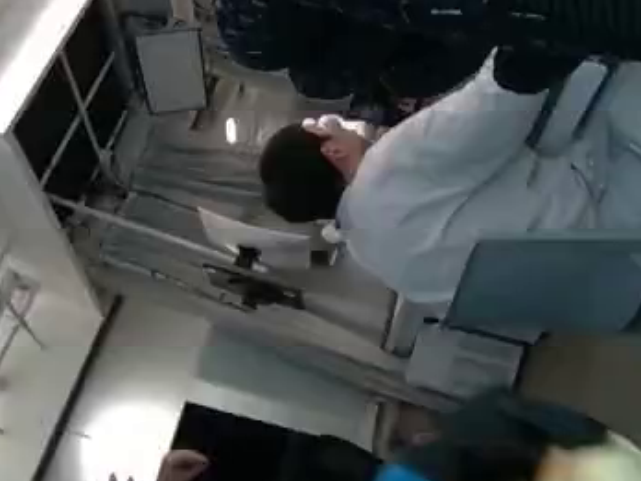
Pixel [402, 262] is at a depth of 131 cm.
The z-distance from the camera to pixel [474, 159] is 113 cm.
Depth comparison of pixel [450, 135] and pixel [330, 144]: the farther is pixel [330, 144].
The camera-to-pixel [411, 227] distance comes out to 125 cm.
